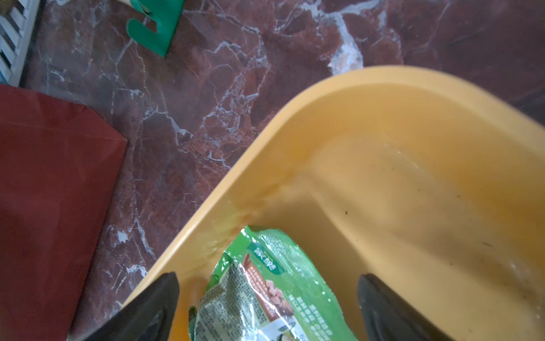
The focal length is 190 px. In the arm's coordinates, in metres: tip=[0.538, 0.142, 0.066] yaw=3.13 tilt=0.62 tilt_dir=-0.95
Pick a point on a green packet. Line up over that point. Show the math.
Green packet: pixel (269, 299)
Going straight down, the gripper lands at: (282, 261)
Error right in the image ≈ -0.006 m
Error up in the image ≈ -0.019 m
Image right, in the arm's axes = (cos(yaw), sin(yaw)) = (cos(3.13), sin(3.13)) = (-1.000, 0.012)
Image up, in the arm's axes = (-sin(yaw), cos(yaw)) = (-0.012, -1.000)
Move = error right × image right + error up × image up = -0.006 × (-1.000, 0.012) + (-0.019) × (-0.012, -1.000) = (0.006, 0.019) m
New position = tip + move = (0.538, 0.142) + (0.006, 0.019) = (0.544, 0.161) m
Distance to move = √(0.006² + 0.019²) = 0.01992 m
Lined up before moving (within 0.02 m)? 0.01992 < 0.02, so yes
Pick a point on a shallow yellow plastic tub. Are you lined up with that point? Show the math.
Shallow yellow plastic tub: pixel (394, 168)
Going straight down, the gripper lands at: (282, 261)
Error right in the image ≈ 0.062 m
Error up in the image ≈ 0.054 m
Image right, in the arm's axes = (cos(yaw), sin(yaw)) = (cos(3.13), sin(3.13)) = (-1.000, 0.012)
Image up, in the arm's axes = (-sin(yaw), cos(yaw)) = (-0.012, -1.000)
Move = error right × image right + error up × image up = 0.062 × (-1.000, 0.012) + 0.054 × (-0.012, -1.000) = (-0.063, -0.053) m
New position = tip + move = (0.538, 0.142) + (-0.063, -0.053) = (0.475, 0.089) m
Distance to move = √((-0.063)² + (-0.053)²) = 0.082 m
Lined up (within 0.02 m)? 0.082 ≥ 0.02, so no
